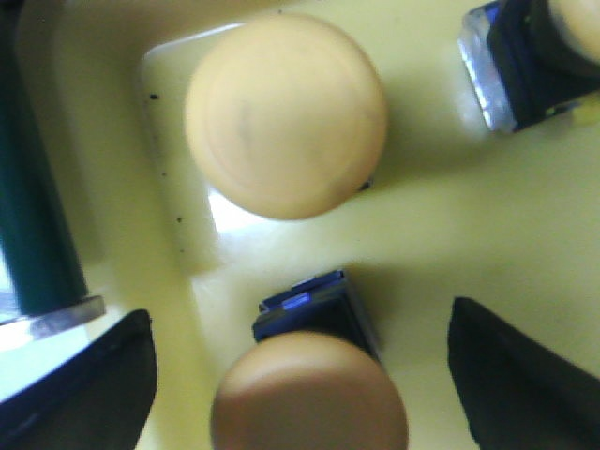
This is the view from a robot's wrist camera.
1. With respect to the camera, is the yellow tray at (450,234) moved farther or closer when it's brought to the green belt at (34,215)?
Closer.
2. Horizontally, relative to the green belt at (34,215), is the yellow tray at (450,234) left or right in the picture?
Right.
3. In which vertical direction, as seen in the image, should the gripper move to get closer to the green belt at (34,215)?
Up.
